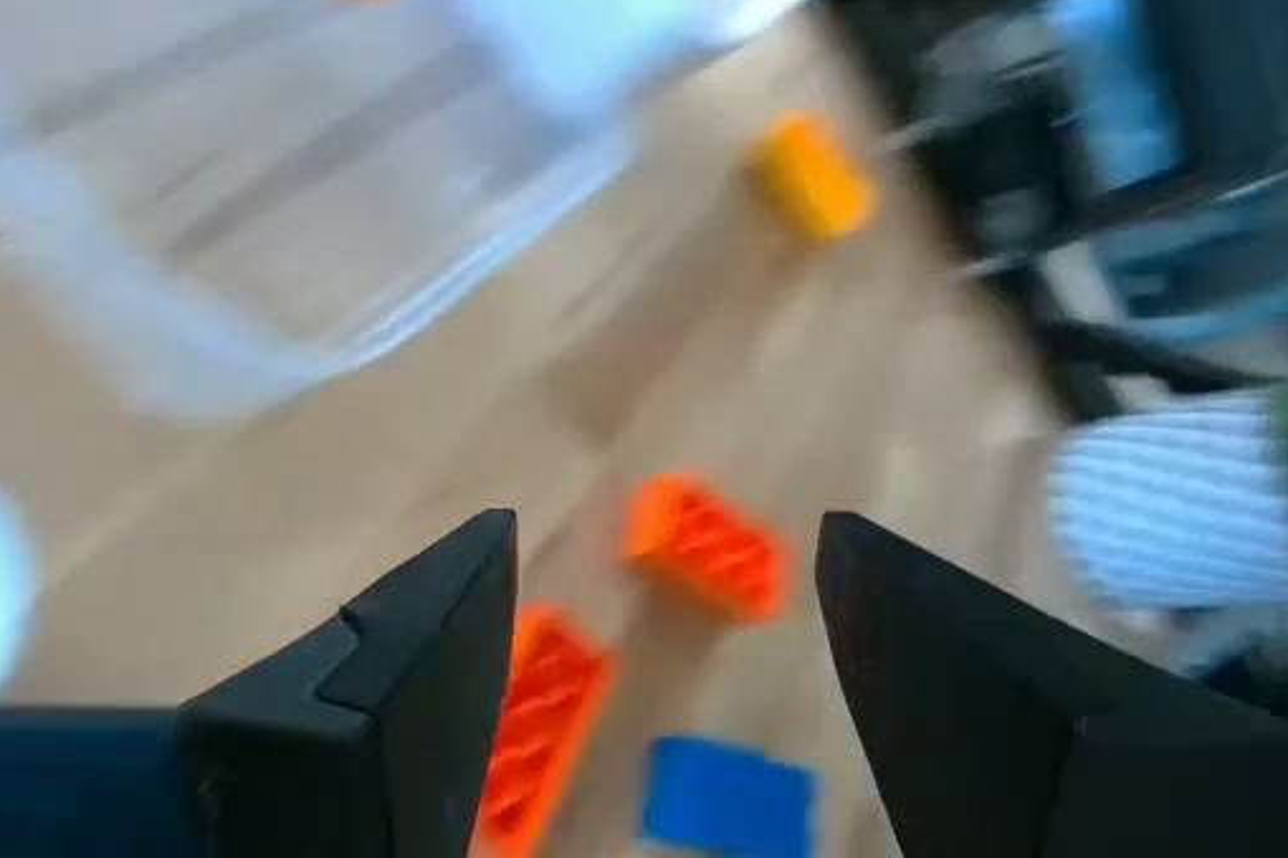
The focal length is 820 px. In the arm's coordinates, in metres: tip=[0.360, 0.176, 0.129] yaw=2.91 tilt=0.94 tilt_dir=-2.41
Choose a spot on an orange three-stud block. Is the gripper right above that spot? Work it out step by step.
Orange three-stud block: pixel (694, 540)
Spot straight below the gripper: (308, 644)
Gap right in the picture ~ 0.126 m
Gap up in the picture ~ 0.041 m
Picture right, in the arm's axes = (cos(yaw), sin(yaw)) = (cos(2.91), sin(2.91)) = (-0.973, 0.230)
Picture up, in the arm's axes = (-sin(yaw), cos(yaw)) = (-0.230, -0.973)
Move = gap right * picture right + gap up * picture up = 0.126 * (-0.973, 0.230) + 0.041 * (-0.230, -0.973) = (-0.132, -0.011) m
Goal = tip + move = (0.360, 0.176) + (-0.132, -0.011) = (0.228, 0.165) m
Distance to move = sqrt((-0.132)**2 + (-0.011)**2) = 0.132 m
Lined up (within 0.02 m)? 0.132 >= 0.02, so no
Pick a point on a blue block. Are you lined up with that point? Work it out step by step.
Blue block: pixel (730, 798)
Spot straight below the gripper: (308, 644)
Gap right in the picture ~ 0.139 m
Gap up in the picture ~ -0.043 m
Picture right, in the arm's axes = (cos(yaw), sin(yaw)) = (cos(2.91), sin(2.91)) = (-0.973, 0.230)
Picture up, in the arm's axes = (-sin(yaw), cos(yaw)) = (-0.230, -0.973)
Move = gap right * picture right + gap up * picture up = 0.139 * (-0.973, 0.230) + (-0.043) * (-0.230, -0.973) = (-0.125, 0.074) m
Goal = tip + move = (0.360, 0.176) + (-0.125, 0.074) = (0.235, 0.250) m
Distance to move = sqrt((-0.125)**2 + 0.074**2) = 0.145 m
Lined up (within 0.02 m)? 0.145 >= 0.02, so no
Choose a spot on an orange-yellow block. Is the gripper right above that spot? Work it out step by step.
Orange-yellow block: pixel (823, 188)
Spot straight below the gripper: (308, 644)
Gap right in the picture ~ 0.230 m
Gap up in the picture ~ 0.239 m
Picture right, in the arm's axes = (cos(yaw), sin(yaw)) = (cos(2.91), sin(2.91)) = (-0.973, 0.230)
Picture up, in the arm's axes = (-sin(yaw), cos(yaw)) = (-0.230, -0.973)
Move = gap right * picture right + gap up * picture up = 0.230 * (-0.973, 0.230) + 0.239 * (-0.230, -0.973) = (-0.279, -0.180) m
Goal = tip + move = (0.360, 0.176) + (-0.279, -0.180) = (0.081, -0.004) m
Distance to move = sqrt((-0.279)**2 + (-0.180)**2) = 0.332 m
Lined up (within 0.02 m)? 0.332 >= 0.02, so no
